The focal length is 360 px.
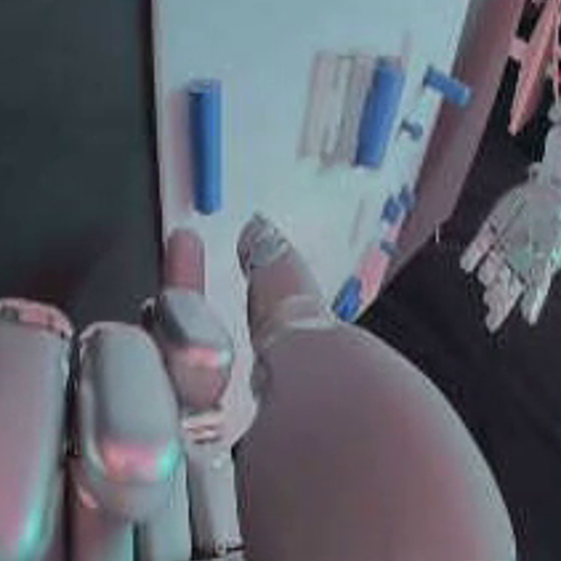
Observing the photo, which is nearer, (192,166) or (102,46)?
(102,46)

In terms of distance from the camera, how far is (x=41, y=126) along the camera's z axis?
10.6 centimetres

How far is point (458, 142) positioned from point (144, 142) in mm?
583

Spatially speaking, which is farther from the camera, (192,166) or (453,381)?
(453,381)

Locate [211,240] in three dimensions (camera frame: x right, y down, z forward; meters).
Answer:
(-0.040, -0.019, 0.205)

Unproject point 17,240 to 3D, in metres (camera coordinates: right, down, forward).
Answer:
(-0.100, -0.016, 0.115)

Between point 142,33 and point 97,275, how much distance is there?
0.088m

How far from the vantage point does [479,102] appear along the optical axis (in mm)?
569

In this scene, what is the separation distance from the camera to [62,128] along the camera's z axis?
0.371 feet

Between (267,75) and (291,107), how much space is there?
3.0 centimetres

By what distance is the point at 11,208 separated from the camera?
4.27 inches

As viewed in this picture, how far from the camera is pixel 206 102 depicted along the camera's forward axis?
140 mm

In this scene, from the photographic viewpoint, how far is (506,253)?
41.4 centimetres

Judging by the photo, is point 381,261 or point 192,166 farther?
point 381,261

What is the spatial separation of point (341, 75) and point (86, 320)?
18.6 cm

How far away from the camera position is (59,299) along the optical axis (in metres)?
0.141

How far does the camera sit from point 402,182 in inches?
16.10
